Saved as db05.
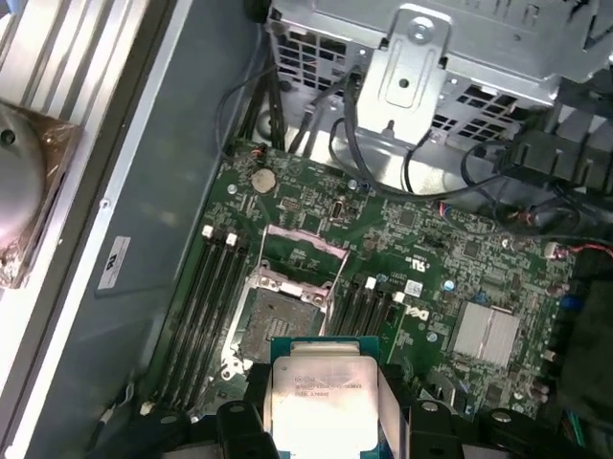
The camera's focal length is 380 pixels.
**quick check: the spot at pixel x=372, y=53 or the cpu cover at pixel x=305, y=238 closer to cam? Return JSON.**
{"value": "spot at pixel x=372, y=53"}

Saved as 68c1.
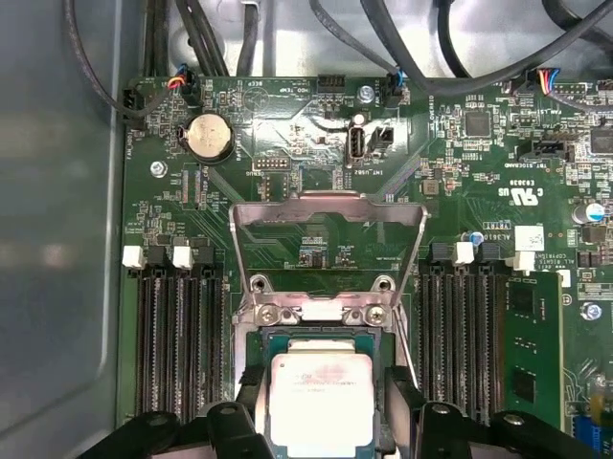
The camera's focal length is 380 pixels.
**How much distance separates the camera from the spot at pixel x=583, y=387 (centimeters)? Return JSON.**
{"value_cm": 16.6}

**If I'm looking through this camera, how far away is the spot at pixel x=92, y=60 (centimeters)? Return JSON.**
{"value_cm": 15.0}

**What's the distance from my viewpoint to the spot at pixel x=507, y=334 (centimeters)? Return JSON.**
{"value_cm": 15.8}

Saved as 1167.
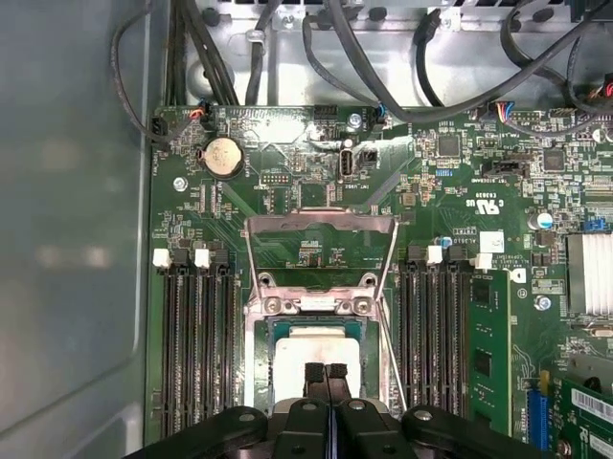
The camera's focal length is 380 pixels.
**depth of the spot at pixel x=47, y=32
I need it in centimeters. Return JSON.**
{"value_cm": 12.3}

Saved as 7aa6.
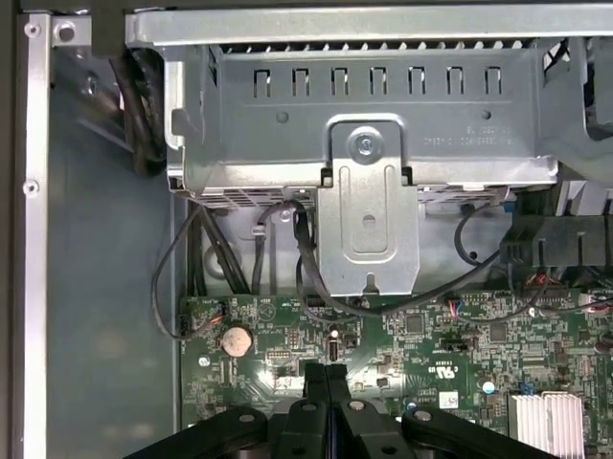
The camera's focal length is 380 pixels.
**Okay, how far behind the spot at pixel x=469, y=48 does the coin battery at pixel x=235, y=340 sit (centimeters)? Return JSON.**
{"value_cm": 6.9}

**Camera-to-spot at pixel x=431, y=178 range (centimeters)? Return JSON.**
{"value_cm": 18.6}

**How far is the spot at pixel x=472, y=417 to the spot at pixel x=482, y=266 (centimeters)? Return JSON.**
{"value_cm": 10.7}

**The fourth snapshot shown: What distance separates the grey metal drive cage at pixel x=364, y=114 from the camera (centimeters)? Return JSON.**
{"value_cm": 18.4}

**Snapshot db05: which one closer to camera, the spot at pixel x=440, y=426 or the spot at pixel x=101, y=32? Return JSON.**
{"value": "spot at pixel x=440, y=426"}

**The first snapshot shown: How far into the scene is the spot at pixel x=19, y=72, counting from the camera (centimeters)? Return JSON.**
{"value_cm": 35.7}

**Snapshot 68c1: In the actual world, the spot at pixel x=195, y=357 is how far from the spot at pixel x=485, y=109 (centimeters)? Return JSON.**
{"value_cm": 17.2}

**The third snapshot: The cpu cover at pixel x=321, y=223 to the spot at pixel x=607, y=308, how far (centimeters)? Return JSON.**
{"value_cm": 15.2}

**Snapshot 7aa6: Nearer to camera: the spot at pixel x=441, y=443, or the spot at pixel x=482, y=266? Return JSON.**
{"value": "spot at pixel x=441, y=443"}

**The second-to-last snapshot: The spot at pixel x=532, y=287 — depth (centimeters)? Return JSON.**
{"value_cm": 20.2}

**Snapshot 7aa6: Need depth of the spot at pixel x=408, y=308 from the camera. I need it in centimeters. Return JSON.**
{"value_cm": 25.6}

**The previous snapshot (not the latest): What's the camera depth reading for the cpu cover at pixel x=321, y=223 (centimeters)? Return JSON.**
{"value_cm": 20.3}

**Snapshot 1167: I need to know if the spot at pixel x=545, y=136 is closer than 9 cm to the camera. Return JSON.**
{"value": false}

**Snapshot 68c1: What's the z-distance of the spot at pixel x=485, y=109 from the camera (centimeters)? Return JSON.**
{"value_cm": 17.5}

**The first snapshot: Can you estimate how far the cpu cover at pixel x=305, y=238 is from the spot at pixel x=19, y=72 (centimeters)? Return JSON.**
{"value_cm": 31.7}

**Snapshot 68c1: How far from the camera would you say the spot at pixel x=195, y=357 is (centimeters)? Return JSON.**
{"value_cm": 16.5}

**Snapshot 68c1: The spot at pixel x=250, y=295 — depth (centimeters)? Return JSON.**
{"value_cm": 16.7}

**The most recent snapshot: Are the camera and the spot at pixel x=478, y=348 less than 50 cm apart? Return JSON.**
{"value": true}

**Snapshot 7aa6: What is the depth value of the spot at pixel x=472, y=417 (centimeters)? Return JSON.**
{"value_cm": 26.0}

